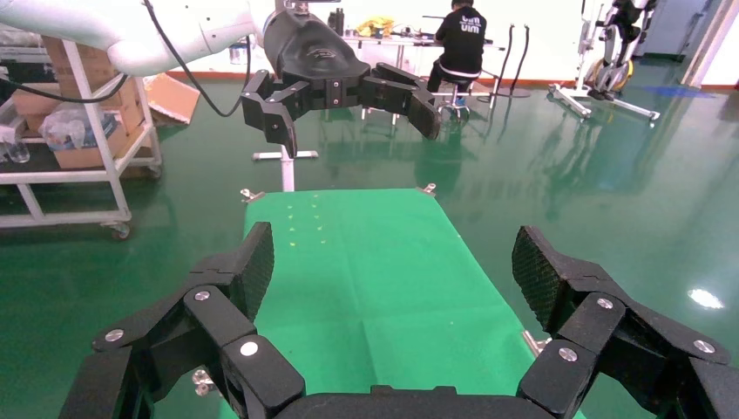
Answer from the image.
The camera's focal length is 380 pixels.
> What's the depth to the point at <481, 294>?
0.84 m.
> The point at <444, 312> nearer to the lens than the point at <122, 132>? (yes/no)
Yes.
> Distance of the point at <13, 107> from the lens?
1.71 m.
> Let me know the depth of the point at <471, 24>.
3.13 m.
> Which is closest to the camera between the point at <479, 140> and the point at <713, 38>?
The point at <479, 140>.
